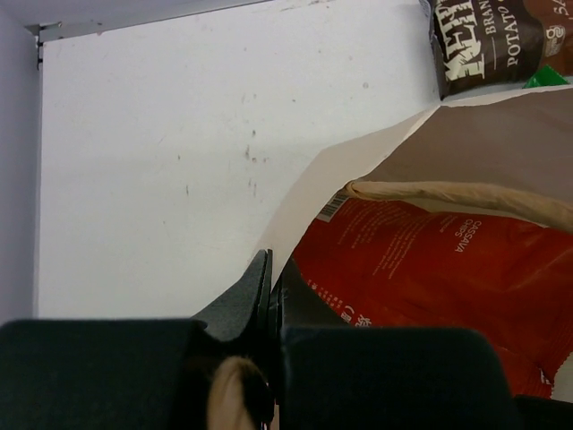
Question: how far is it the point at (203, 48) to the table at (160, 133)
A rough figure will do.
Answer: Straight line: 14 cm.

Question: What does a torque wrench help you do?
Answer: It helps you tighten a bolt or nut to a set amount of turning force.

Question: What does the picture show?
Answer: A dark gripper is at the edge of an open paper bag holding a red packet of cassava chips, on a white surface with a brown packet nearby.

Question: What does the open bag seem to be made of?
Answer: Paper

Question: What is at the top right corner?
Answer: It's a brown snack packet with the word "potato" on it.

